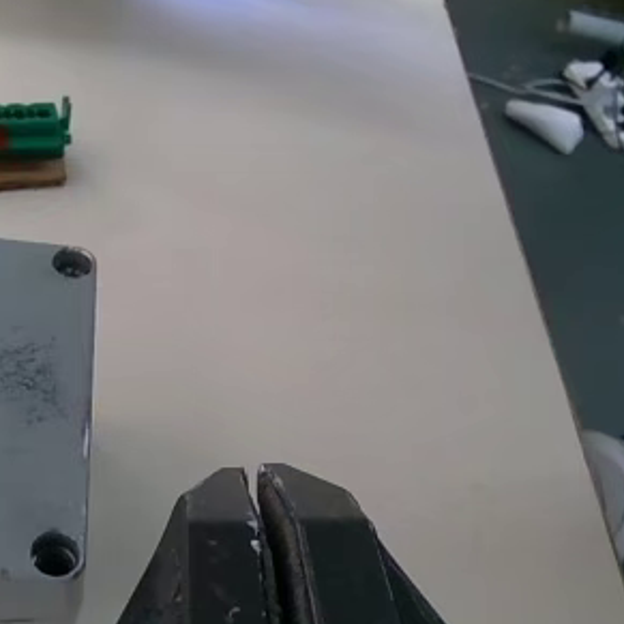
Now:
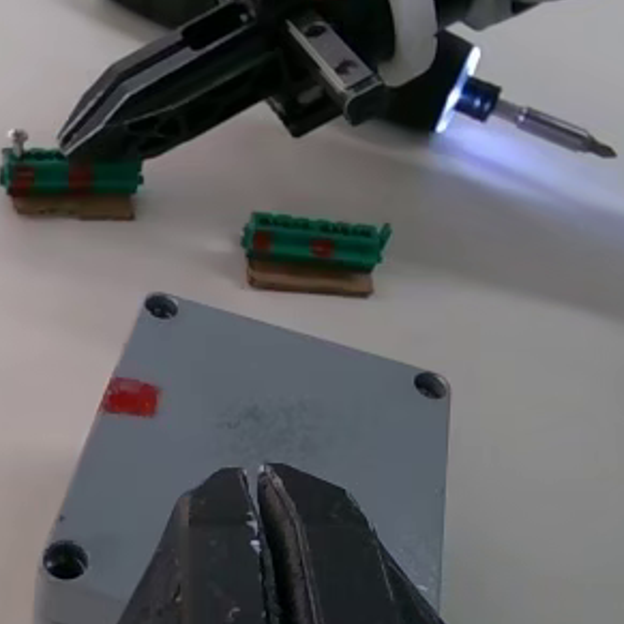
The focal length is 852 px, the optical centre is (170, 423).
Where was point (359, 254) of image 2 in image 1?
[40, 137]
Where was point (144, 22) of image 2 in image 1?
out of view
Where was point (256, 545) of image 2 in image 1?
on the gripper
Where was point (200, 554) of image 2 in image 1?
on the gripper
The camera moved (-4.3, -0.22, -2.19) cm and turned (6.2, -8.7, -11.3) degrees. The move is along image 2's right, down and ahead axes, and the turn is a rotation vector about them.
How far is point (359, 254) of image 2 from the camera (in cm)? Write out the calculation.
Same point in image 1: (40, 137)
Lens distortion: small
Without the rotation = (40, 137) rotated by (-6.2, 8.7, 11.3) degrees = (219, 231)
Shift in x = 219 - 359 = -140 px
Pixels from centre = 219 - 170 = 49 px
Depth = (focal length * move right - pixels from centre * move ahead) / shift = (852 * (-4.3) - 49 * (-2.19)) / (-140) = (-3663.6 - (-107.31)) / (-140) = -3556.29 / (-140) = 25.4 cm
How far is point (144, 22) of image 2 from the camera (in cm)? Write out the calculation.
Same point in image 1: out of view, so can't triangulate
Estimated depth ~ 33.1 cm
